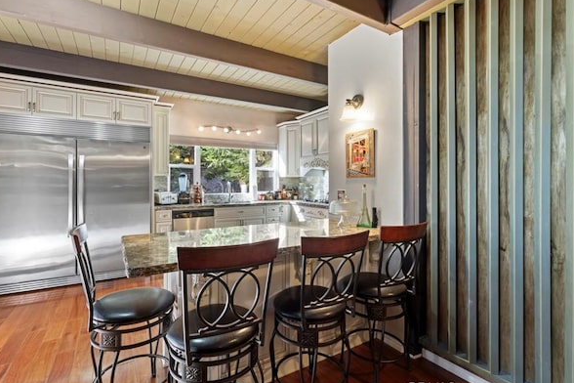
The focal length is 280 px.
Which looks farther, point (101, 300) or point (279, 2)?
point (279, 2)

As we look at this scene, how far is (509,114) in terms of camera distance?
5.41ft

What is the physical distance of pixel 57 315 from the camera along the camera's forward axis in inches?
111

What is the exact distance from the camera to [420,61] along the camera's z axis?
209cm

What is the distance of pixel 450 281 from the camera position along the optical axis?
1.96m

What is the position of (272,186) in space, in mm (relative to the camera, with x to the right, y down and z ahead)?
(-285, -112, 5855)

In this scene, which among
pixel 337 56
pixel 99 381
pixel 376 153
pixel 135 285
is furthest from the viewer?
pixel 135 285

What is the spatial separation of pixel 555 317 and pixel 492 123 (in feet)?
3.64

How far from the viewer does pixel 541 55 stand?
1.48 m

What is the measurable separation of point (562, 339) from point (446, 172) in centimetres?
109

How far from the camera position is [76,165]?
11.5ft

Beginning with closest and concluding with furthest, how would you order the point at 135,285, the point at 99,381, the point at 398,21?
the point at 99,381 < the point at 398,21 < the point at 135,285

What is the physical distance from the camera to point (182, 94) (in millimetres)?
4455

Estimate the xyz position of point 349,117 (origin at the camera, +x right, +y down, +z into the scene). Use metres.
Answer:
(0.58, -0.67, 2.59)

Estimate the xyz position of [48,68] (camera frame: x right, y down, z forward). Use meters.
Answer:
(-2.64, -1.36, 3.17)

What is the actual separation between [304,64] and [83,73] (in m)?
2.59

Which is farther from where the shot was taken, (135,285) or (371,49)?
(135,285)

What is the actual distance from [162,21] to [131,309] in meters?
2.45

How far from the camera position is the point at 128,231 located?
3776 mm

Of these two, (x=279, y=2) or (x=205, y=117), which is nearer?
(x=279, y=2)

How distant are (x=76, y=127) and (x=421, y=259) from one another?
4057 millimetres

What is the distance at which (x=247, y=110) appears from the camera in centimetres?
541

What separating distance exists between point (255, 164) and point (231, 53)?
2816 mm
